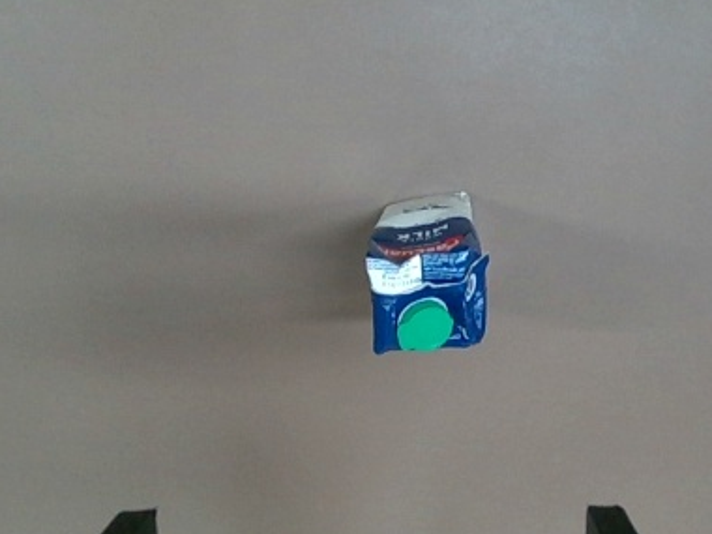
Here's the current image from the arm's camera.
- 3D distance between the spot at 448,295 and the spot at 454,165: 0.208 m.
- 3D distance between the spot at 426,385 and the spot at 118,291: 0.289 m.
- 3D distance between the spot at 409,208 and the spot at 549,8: 0.201 m.
